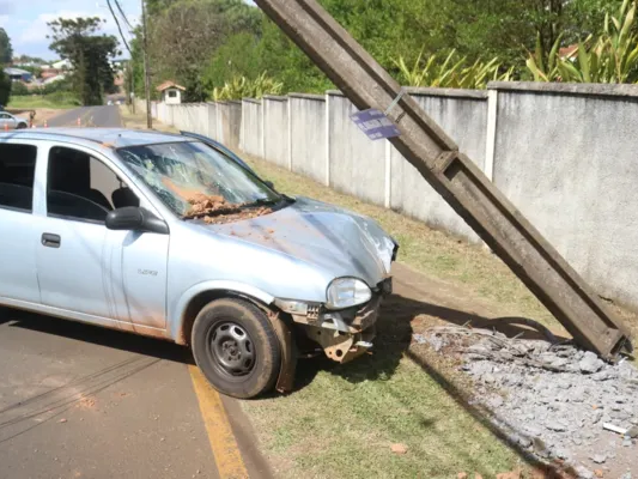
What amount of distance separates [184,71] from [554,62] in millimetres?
57433

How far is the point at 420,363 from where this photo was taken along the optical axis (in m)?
5.45

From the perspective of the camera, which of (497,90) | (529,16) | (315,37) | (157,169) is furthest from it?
(529,16)

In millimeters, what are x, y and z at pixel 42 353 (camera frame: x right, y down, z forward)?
(-2267, 938, 5819)

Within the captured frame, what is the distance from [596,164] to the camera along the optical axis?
23.8 ft

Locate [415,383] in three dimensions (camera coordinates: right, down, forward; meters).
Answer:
(0.67, 1.01, 5.11)

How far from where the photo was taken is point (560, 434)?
4384 mm

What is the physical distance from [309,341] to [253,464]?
1244 mm

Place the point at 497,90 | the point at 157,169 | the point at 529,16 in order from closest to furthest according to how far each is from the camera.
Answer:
the point at 157,169
the point at 497,90
the point at 529,16

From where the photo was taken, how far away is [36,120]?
55849 mm

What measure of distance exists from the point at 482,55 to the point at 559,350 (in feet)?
29.5

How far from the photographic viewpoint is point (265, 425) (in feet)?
15.0

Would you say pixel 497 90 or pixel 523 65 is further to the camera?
pixel 523 65

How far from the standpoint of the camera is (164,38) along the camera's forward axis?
63.5 m

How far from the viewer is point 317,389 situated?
16.5 feet

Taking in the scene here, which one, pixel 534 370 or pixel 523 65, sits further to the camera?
pixel 523 65

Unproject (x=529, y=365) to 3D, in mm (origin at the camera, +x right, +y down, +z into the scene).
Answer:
(1496, 899, 5260)

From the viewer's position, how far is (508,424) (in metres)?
4.52

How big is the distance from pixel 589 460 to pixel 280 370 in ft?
6.30

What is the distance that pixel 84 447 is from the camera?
4.29m

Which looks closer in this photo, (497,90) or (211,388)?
(211,388)

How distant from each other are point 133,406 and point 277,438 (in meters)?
1.11

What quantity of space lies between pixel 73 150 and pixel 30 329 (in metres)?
1.79
